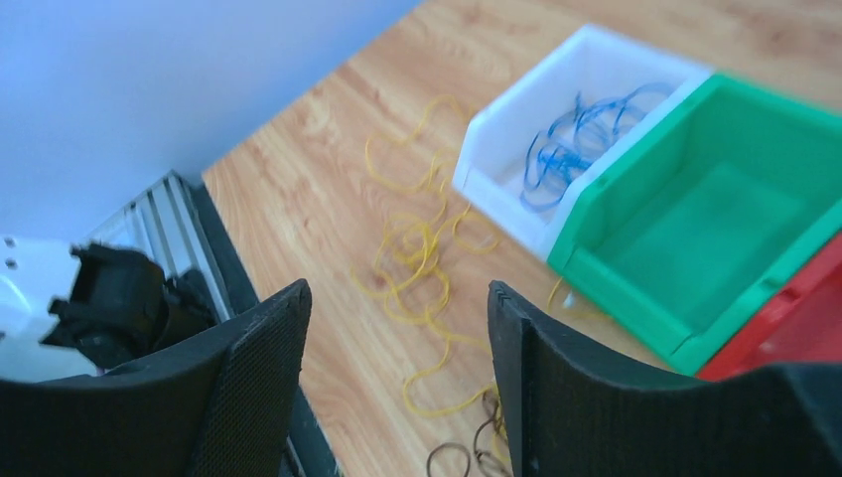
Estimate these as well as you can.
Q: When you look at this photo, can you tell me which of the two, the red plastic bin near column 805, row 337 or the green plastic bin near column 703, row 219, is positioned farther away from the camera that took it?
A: the green plastic bin
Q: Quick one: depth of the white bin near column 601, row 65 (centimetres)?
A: roughly 38.0 centimetres
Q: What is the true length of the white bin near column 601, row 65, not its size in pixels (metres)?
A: roughly 0.189 metres
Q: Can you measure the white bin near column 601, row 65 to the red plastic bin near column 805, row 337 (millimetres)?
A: roughly 258 millimetres
